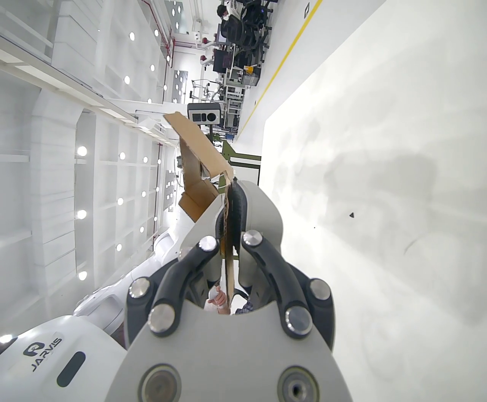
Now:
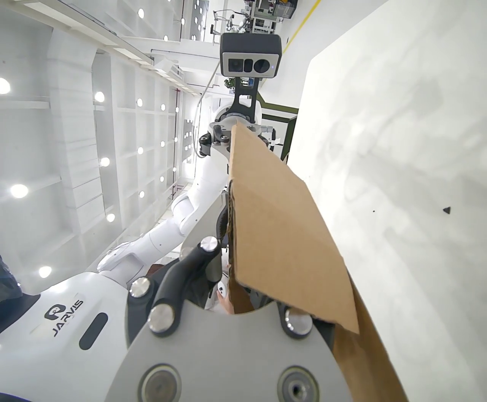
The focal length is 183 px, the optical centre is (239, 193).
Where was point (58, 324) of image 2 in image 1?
[36, 360]
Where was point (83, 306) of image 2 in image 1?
[62, 344]
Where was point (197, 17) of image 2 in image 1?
[178, 84]
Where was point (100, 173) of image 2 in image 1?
[75, 227]
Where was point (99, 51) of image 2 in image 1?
[85, 110]
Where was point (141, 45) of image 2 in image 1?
[126, 106]
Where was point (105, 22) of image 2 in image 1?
[92, 86]
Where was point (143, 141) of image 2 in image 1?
[123, 191]
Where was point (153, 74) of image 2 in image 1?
[137, 130]
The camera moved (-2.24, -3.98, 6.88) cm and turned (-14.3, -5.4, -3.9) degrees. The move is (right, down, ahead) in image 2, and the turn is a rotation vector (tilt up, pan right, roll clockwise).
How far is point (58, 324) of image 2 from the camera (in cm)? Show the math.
Same point in image 1: (36, 360)
Lens distortion: too large to triangulate
Depth: about 28.2 cm
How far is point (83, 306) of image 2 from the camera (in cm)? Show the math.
Same point in image 1: (62, 344)
Lens distortion: too large to triangulate
Depth: about 32.4 cm
